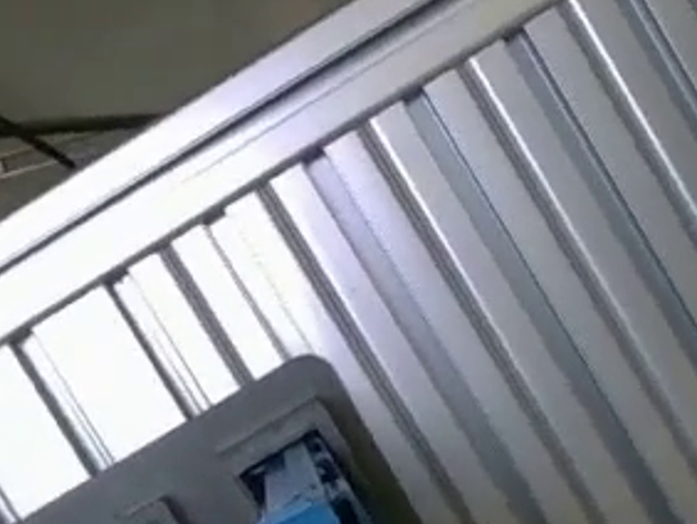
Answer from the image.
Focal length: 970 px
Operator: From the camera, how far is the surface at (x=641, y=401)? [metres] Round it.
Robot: 0.35 m.
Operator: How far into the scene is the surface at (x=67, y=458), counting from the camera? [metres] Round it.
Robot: 0.32 m or so.
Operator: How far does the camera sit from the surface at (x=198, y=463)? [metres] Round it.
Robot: 0.32 m, roughly.
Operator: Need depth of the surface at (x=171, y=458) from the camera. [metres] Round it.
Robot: Maybe 0.32 m.
